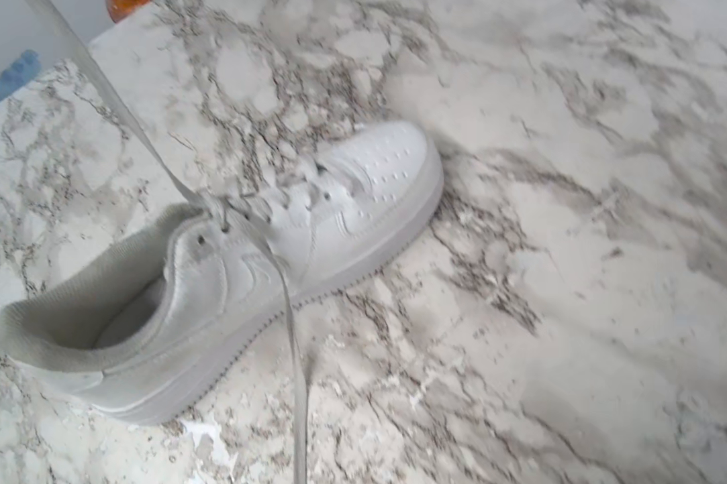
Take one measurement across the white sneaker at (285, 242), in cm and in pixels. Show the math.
Actual size ≈ 25.8 cm
Opposite edges: (52, 385), (436, 151)
Size in pixels = √((436 − 52)² + (385 − 151)²) = 450 px
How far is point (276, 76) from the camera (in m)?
0.432
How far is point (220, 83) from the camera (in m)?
0.446
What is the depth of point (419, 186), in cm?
29.3
